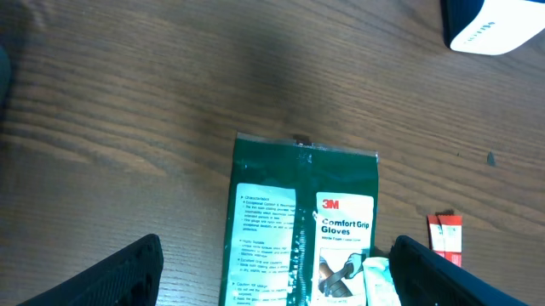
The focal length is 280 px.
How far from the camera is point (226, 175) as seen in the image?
0.793ft

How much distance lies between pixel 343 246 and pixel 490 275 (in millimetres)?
175

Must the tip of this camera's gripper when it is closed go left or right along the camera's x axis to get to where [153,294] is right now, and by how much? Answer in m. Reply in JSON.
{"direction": "left", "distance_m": 0.040}

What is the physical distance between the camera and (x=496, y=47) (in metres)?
0.318

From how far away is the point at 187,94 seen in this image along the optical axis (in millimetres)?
247

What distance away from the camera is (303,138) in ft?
0.864

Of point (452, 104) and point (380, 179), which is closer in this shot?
point (380, 179)

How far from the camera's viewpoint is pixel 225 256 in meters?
0.225

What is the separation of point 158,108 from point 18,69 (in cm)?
11.2

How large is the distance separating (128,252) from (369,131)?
9.83 inches

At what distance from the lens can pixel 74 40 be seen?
23.5cm

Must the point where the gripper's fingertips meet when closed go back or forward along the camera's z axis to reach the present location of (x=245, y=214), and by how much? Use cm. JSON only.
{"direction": "forward", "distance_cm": 13.4}

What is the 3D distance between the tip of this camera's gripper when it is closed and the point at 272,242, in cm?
13.7

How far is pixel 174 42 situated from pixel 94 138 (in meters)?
0.109

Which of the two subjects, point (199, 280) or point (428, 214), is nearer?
point (199, 280)

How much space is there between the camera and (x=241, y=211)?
0.753 feet

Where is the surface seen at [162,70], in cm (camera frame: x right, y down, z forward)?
(-10.0, -7.5, 24.6)

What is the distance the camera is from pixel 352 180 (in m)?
0.255

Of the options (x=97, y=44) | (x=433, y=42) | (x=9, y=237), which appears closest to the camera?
(x=9, y=237)

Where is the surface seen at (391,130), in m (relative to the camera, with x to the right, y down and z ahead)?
(0.121, -0.024, 0.286)

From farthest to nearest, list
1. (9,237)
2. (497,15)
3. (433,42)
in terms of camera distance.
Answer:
1. (433,42)
2. (497,15)
3. (9,237)

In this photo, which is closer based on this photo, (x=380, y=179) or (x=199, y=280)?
(x=199, y=280)

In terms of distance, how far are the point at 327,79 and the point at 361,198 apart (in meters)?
0.123

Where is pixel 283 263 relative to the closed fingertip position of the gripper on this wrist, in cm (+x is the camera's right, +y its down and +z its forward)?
(0.9, 5.7, 13.0)

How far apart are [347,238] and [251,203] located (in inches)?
3.51

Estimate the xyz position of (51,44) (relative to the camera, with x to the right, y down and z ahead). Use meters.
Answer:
(-0.187, -0.092, 0.230)

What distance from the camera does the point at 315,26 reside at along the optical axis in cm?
29.0
